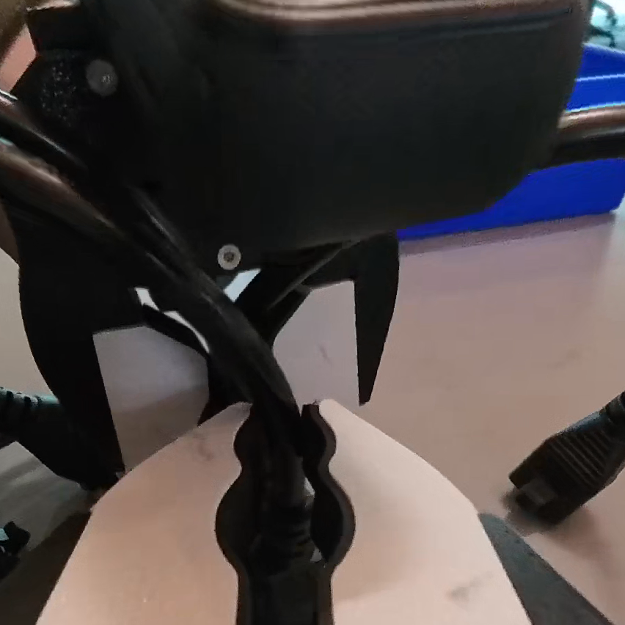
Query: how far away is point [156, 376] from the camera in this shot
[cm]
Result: 15.0cm.
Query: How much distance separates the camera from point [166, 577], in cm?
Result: 7.5cm.
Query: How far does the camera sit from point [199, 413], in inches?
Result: 6.2in.
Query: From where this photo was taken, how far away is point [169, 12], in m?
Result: 0.067m.
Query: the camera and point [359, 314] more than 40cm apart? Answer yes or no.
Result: No.
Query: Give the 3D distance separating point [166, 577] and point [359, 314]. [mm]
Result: 107mm.
